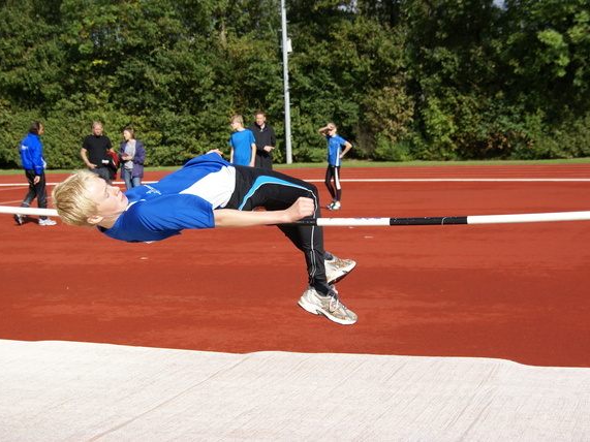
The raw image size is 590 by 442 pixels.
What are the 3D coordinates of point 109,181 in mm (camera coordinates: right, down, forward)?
(-3218, -689, 11726)

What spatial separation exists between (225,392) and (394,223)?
140 cm

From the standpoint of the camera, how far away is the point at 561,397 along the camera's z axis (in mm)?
3629

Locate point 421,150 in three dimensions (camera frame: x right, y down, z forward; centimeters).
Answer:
(451, -253, 2401)

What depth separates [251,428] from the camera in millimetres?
3427

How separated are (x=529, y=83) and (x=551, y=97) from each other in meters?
0.89

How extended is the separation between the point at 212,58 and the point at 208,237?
17139 mm

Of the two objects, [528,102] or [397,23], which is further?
[397,23]

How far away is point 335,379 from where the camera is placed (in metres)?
4.06

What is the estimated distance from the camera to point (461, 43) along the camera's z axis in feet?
78.7

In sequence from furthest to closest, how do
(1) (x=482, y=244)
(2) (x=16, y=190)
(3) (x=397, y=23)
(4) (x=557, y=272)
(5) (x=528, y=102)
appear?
1. (3) (x=397, y=23)
2. (5) (x=528, y=102)
3. (2) (x=16, y=190)
4. (1) (x=482, y=244)
5. (4) (x=557, y=272)

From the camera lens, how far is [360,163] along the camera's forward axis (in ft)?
77.0

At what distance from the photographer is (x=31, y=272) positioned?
8.06 meters

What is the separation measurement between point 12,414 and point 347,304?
3204mm

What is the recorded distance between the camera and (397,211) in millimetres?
11708

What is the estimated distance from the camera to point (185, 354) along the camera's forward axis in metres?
4.65

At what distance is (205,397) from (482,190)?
11.5m

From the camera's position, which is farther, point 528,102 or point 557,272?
point 528,102

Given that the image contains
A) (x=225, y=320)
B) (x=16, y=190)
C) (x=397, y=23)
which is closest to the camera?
(x=225, y=320)

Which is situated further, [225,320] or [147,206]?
[225,320]

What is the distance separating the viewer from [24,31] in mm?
28145

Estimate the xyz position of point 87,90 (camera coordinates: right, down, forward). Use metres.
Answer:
(-8.12, -5.11, 26.50)

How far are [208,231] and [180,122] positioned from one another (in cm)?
1560
